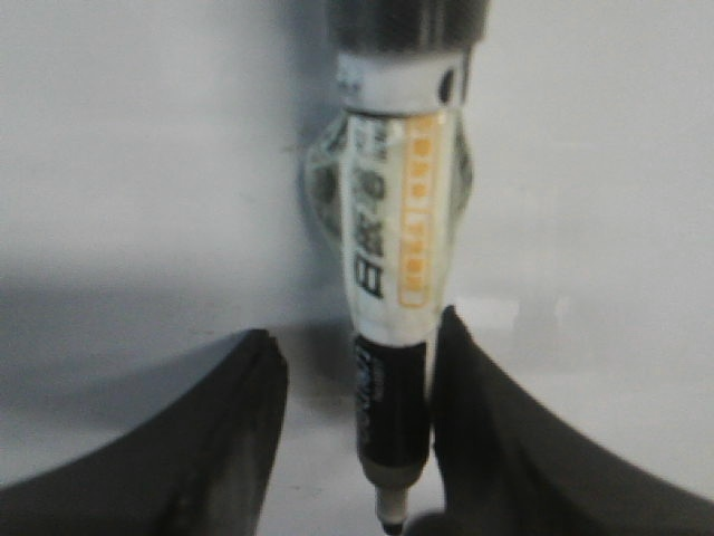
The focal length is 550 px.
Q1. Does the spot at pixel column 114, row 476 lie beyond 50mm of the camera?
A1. Yes

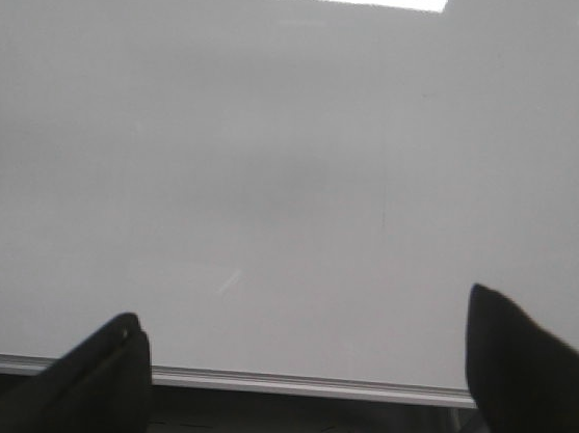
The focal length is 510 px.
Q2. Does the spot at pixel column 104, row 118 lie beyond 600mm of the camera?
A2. No

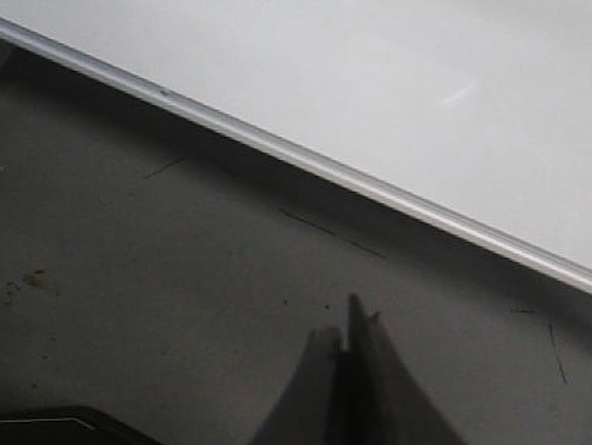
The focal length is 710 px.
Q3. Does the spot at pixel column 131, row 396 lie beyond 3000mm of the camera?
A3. No

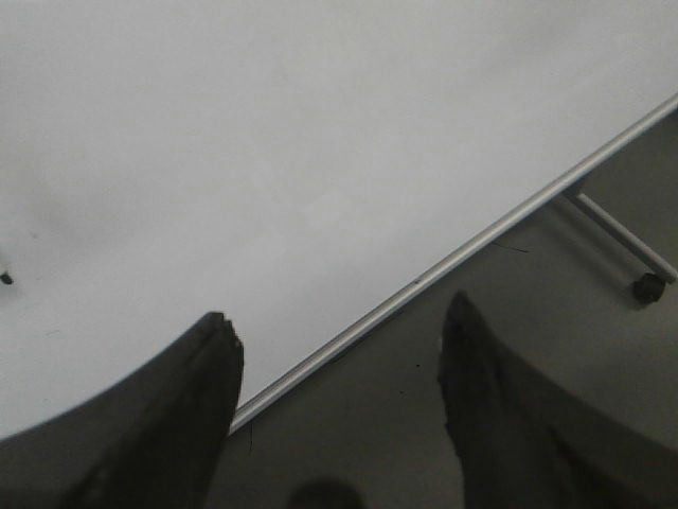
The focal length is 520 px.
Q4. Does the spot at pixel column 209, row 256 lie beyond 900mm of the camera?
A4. No

